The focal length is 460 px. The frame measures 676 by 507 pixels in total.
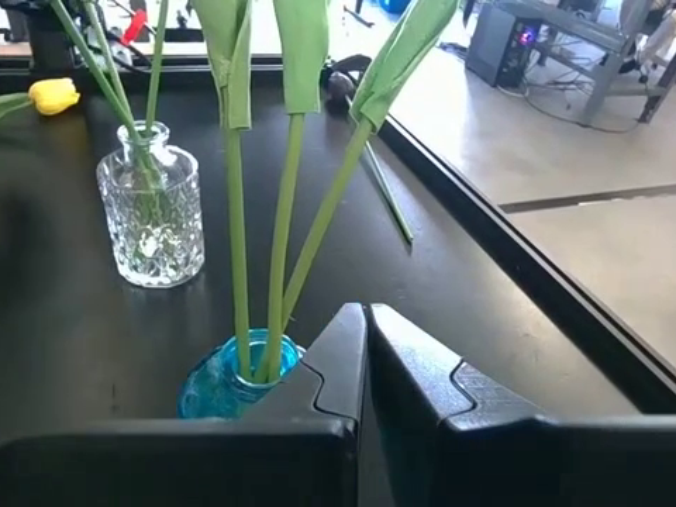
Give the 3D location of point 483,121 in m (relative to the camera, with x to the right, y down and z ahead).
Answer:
(0.860, -0.778, 2.711)

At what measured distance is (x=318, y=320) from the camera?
12.64 inches

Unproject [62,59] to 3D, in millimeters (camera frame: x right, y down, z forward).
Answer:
(-326, -229, 532)

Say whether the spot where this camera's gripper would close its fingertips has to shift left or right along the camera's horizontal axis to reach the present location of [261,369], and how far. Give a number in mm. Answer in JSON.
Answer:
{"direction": "left", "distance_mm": 36}

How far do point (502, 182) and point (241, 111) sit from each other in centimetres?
223.6

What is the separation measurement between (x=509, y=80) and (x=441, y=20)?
3.42m

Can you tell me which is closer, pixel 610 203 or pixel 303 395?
pixel 303 395

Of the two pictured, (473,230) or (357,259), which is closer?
(357,259)

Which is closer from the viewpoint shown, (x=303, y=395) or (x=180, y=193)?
(x=303, y=395)

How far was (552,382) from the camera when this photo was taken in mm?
307

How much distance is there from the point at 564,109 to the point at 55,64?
3.12 meters

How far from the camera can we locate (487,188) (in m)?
2.14

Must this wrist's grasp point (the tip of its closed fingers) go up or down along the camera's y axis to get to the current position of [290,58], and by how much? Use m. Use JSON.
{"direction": "up", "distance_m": 0.078}

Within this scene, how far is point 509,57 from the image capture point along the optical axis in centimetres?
304.8

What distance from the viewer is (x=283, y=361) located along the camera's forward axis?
0.17 meters

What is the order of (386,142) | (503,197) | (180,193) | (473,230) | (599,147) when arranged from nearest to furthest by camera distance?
(180,193) → (473,230) → (386,142) → (503,197) → (599,147)

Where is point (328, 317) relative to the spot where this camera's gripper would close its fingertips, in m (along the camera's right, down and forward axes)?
(-0.016, 0.028, 0.215)

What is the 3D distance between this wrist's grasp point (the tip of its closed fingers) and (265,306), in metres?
0.22

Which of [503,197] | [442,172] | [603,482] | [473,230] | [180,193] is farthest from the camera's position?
[503,197]

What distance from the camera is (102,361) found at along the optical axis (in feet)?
0.90

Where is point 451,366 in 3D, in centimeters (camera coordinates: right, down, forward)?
(1.8, 1.8, 7.4)

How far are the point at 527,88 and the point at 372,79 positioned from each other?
136.53 inches

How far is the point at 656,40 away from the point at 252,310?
11.114ft

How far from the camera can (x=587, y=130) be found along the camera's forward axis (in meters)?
2.81

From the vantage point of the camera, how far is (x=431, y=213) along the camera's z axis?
44.6 centimetres

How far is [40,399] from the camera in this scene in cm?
25.0

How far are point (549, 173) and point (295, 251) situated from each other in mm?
2272
